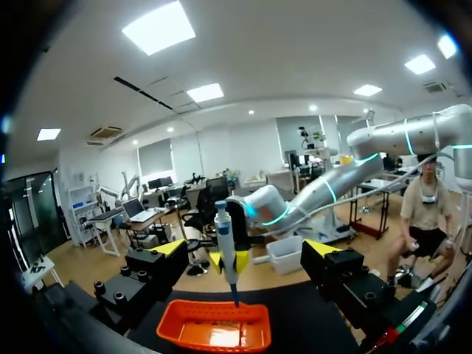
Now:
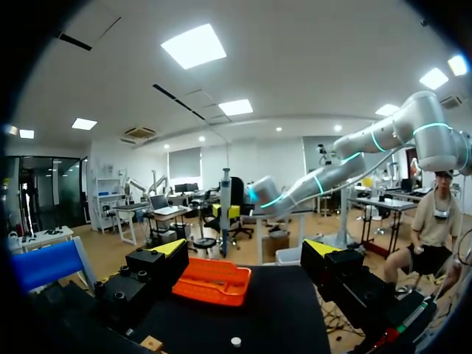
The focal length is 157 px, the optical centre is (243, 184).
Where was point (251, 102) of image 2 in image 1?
[221, 86]
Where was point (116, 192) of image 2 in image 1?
[91, 201]
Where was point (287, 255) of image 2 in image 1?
[280, 248]
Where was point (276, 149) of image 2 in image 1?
[249, 133]
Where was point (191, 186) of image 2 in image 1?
[165, 180]
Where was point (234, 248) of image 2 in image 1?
hidden
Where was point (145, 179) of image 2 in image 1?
[117, 181]
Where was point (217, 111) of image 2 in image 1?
[185, 99]
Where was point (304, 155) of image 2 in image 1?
[279, 136]
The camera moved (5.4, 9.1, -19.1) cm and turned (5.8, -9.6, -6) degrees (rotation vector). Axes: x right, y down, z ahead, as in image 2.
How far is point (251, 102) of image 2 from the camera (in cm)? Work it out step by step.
Same point in image 1: (221, 86)
Lens distortion: too large to triangulate
Depth by eye ≈ 276.0 cm
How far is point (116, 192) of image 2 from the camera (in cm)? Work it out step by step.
Same point in image 1: (91, 201)
Lens distortion: too large to triangulate
Depth by eye ≈ 358.2 cm
